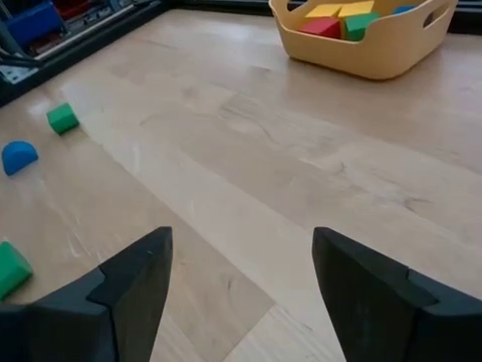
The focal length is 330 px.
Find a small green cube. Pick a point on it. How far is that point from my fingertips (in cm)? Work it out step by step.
Where the fingertips would meet: at (243, 238), depth ≈ 10.9 cm
Small green cube: at (63, 121), depth ≈ 39.0 cm
Ahead = object depth − fingertip depth = 39.0 − 10.9 = 28.1 cm
Right of the fingertips ≈ -18.7 cm
Down from the fingertips ≈ -9.1 cm
Total distance = √(ahead² + right² + down²) = √(28.1² + (-18.7)² + (-9.1)²) = 35.0 cm
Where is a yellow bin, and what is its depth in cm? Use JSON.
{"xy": [398, 41], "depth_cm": 25.2}
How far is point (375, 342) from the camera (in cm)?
7.3
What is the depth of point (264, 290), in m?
0.184
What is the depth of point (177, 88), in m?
0.391
